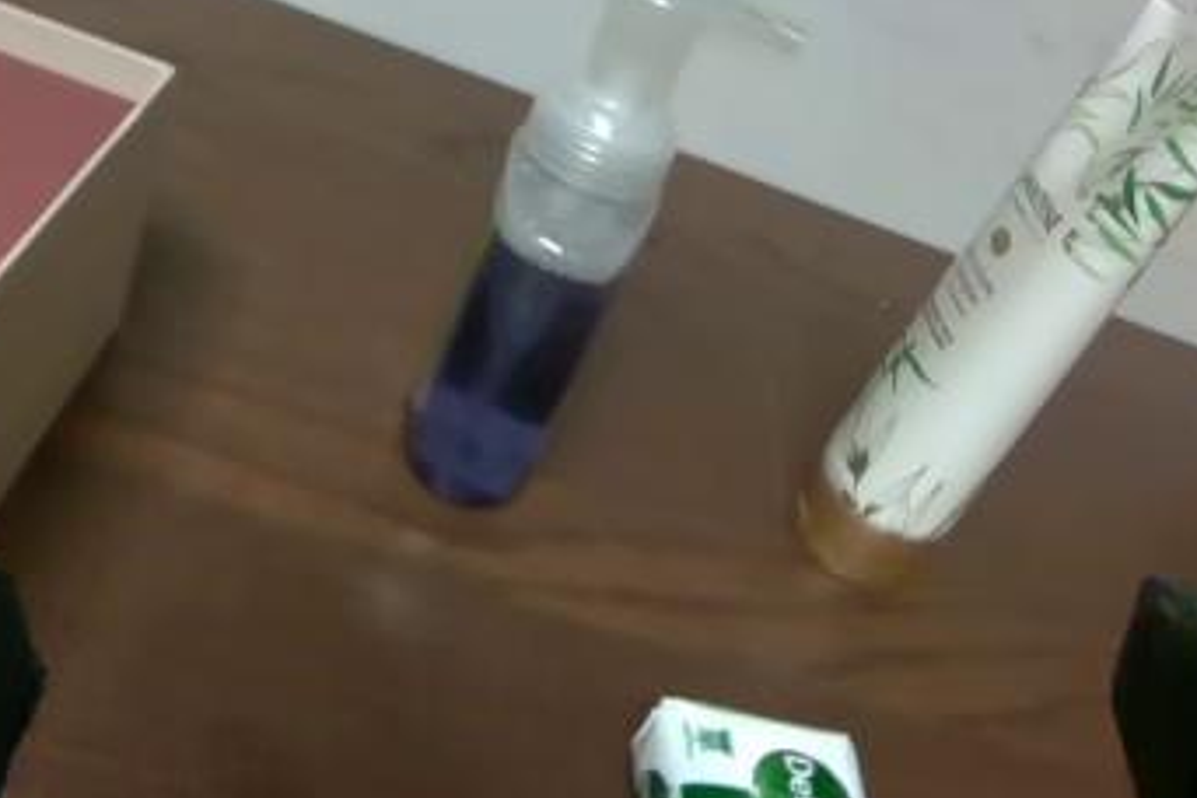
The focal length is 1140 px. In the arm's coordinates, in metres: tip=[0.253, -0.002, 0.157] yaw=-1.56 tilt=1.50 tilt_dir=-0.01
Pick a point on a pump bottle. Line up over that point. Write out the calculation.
Pump bottle: at (551, 288)
Going straight down, the gripper lands: below the picture
Offset right in the picture ~ 0.024 m
Offset up in the picture ~ 0.199 m
Picture right, in the arm's axes = (cos(yaw), sin(yaw)) = (cos(-1.56), sin(-1.56)) = (0.011, -1.000)
Picture up, in the arm's axes = (-sin(yaw), cos(yaw)) = (1.000, 0.011)
Move = offset right * picture right + offset up * picture up = 0.024 * (0.011, -1.000) + 0.199 * (1.000, 0.011) = (0.199, -0.022) m
Target = tip + move = (0.253, -0.002) + (0.199, -0.022) = (0.452, -0.024) m
Distance to move = sqrt(0.199**2 + (-0.022)**2) = 0.200 m
Lined up before moving (within 0.02 m)? 0.200 >= 0.02, so no
